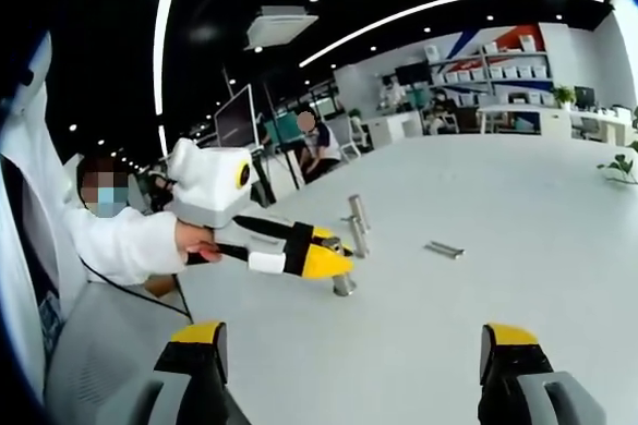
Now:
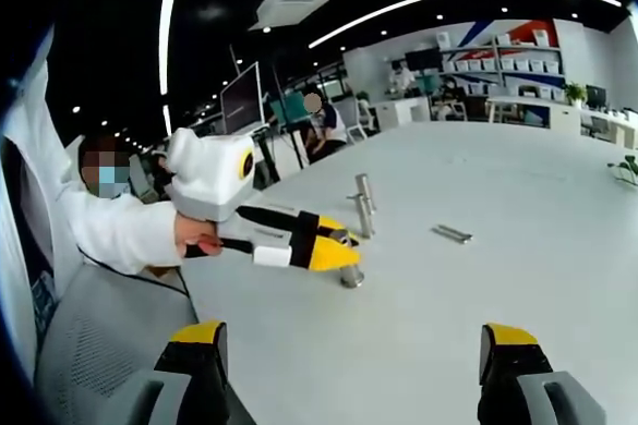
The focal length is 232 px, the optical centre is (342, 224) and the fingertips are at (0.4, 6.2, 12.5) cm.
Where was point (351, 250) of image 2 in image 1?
[344, 258]
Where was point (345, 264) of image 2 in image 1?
[337, 273]
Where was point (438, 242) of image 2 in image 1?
[431, 258]
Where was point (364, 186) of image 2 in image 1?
[357, 208]
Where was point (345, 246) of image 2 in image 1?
[337, 254]
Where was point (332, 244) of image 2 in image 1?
[324, 252]
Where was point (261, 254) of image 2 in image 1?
[256, 260]
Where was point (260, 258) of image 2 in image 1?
[255, 264]
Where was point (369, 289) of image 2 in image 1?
[363, 302]
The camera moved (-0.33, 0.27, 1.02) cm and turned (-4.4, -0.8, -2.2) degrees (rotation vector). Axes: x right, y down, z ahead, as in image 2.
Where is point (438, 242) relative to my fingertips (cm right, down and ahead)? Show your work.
Same point in image 1: (431, 258)
Lens distortion: small
Corrected for the turn = (431, 258) rotated by (4.4, 0.8, 2.2) degrees = (433, 244)
Parallax in x = 433 - 438 = -5 px, too small to triangulate
Depth by eye: about 27.0 cm
Right of the camera: about 11.9 cm
Down from the camera: about 2.2 cm
From the fingertips = (right, down, depth) - fingertips = (11.9, 2.2, 27.0) - (0.4, 6.2, 12.5) = (11.5, -4.0, 14.5) cm
Between the fingers? no
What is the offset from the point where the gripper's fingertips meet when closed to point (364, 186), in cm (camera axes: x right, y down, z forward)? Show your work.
Same point in image 1: (357, 208)
Lens distortion: small
Corrected for the turn = (357, 208) rotated by (4.4, 0.8, 2.2) degrees = (361, 191)
Parallax in y = 191 - 186 = 5 px, too small to triangulate
Depth by eye: about 35.0 cm
Right of the camera = (x - centre x) * depth / focal length = (364 - 342) * 35.0 / 232 = 3.3 cm
Down from the camera = (y - centre y) * depth / focal length = (186 - 224) * 35.0 / 232 = -5.7 cm
From the fingertips = (right, down, depth) - fingertips = (3.3, -5.7, 35.0) - (0.4, 6.2, 12.5) = (2.9, -11.9, 22.5) cm
Between the fingers? no
